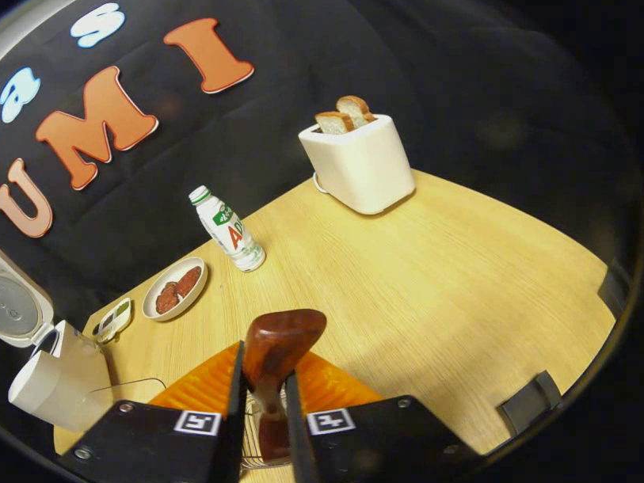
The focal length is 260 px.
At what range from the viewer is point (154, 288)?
1.679 feet

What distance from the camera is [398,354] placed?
0.219 meters

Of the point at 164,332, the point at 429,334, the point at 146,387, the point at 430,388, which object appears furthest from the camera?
the point at 164,332

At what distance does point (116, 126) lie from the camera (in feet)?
1.476

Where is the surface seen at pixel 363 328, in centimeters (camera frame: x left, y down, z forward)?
(-5.1, 10.8, 26.2)

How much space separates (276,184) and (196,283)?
0.441 m

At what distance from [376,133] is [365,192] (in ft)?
0.335

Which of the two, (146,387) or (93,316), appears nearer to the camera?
(146,387)

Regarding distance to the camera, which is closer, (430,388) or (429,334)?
(430,388)

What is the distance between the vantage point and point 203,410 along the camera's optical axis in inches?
2.62

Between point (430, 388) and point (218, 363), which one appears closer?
point (218, 363)

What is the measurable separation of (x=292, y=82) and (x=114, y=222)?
29.22 inches

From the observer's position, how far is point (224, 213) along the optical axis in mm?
371

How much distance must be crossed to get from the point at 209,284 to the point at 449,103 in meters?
0.871

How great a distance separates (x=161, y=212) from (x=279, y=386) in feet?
2.436

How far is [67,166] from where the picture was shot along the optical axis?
0.425 m

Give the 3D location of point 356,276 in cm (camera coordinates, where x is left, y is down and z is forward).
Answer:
(-4.8, 5.3, 33.2)

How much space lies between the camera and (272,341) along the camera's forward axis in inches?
3.24

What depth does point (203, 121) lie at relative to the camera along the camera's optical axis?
0.559m

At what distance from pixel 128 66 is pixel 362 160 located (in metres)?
0.693

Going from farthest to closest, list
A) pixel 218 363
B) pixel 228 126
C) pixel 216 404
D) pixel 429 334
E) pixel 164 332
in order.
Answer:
pixel 228 126 > pixel 164 332 > pixel 429 334 > pixel 218 363 > pixel 216 404

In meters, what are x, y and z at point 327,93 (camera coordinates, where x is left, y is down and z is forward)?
(-0.045, -0.495, 0.637)

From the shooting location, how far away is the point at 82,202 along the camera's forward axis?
1.661 ft
